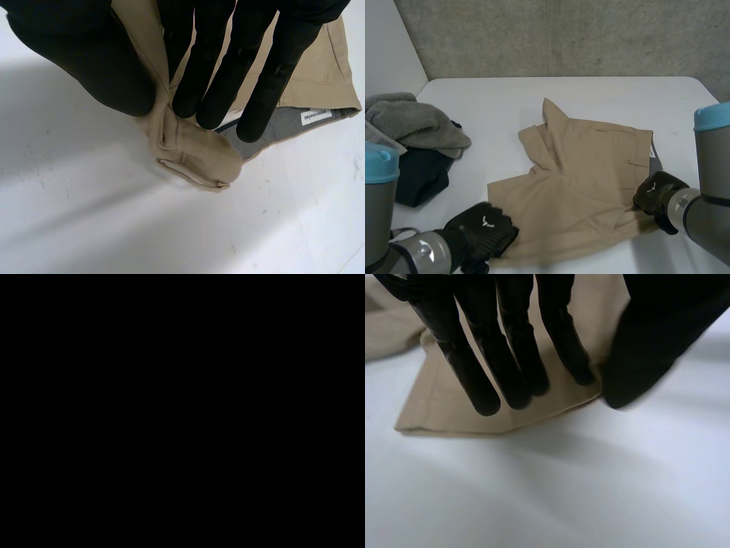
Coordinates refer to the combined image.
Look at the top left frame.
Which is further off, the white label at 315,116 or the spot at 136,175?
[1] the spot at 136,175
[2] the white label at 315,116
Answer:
2
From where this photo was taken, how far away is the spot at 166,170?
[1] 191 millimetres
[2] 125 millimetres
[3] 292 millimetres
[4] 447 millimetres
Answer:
1
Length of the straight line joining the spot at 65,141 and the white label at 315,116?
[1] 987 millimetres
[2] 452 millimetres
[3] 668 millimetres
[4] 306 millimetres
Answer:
4
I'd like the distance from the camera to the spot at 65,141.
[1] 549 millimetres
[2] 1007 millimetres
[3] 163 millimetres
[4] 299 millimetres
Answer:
3
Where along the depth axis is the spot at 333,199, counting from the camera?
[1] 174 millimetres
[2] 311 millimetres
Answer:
2
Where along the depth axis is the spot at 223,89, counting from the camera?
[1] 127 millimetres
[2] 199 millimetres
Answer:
1
